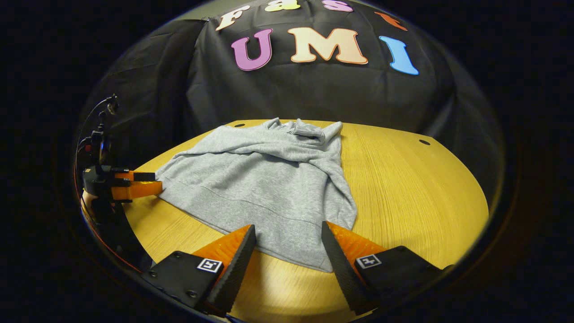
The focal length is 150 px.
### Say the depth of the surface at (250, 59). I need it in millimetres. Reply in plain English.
In camera coordinates, the surface at (250, 59) has a depth of 565 mm.

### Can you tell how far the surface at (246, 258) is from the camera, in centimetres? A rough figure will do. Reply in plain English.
The camera is separated from the surface at (246, 258) by 9 cm.

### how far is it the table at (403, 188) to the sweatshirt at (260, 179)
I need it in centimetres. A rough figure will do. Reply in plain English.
The Euclidean distance from the table at (403, 188) to the sweatshirt at (260, 179) measures 26 cm.

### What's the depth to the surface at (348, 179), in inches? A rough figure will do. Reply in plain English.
The distance between the lens and the surface at (348, 179) is 9 in.

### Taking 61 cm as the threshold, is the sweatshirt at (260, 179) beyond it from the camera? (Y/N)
N

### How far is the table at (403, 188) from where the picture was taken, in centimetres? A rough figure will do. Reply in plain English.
Along the camera's viewing axis, the table at (403, 188) is 19 cm out.

